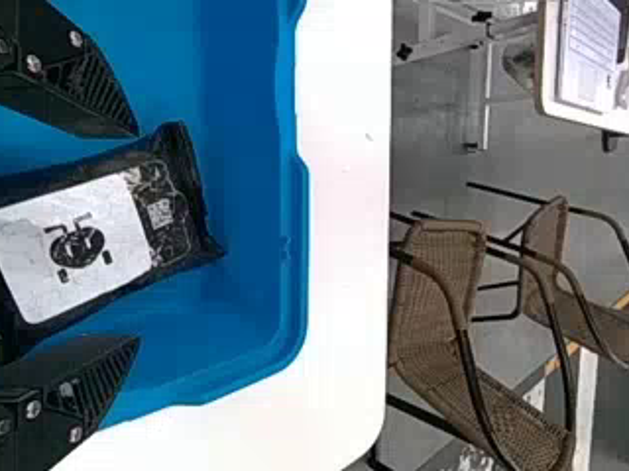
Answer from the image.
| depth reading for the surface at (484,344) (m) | 2.534 |
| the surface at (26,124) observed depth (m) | 0.202 |
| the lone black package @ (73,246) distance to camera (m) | 0.193 |
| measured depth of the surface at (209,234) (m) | 0.253 |
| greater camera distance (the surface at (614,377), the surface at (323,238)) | surface at (614,377) |
